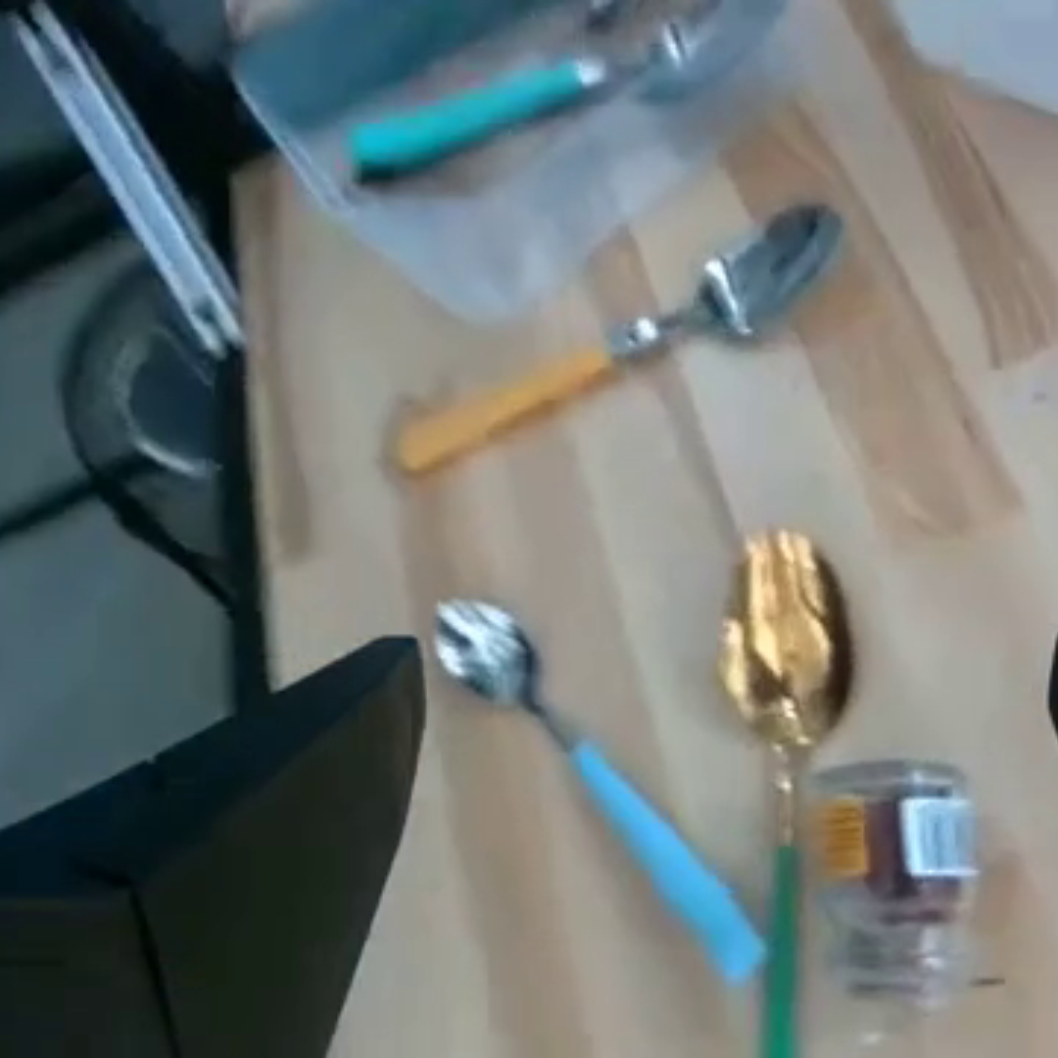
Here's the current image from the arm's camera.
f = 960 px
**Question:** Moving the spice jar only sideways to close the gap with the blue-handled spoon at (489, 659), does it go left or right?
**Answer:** Left

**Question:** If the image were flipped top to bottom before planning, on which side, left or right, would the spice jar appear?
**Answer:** Right

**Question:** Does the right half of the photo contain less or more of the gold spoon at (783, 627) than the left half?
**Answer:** More

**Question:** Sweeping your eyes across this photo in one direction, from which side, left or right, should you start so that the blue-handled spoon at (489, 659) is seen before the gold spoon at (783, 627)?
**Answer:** Left

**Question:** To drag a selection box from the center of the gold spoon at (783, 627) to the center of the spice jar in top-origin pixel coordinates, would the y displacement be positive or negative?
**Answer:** Positive

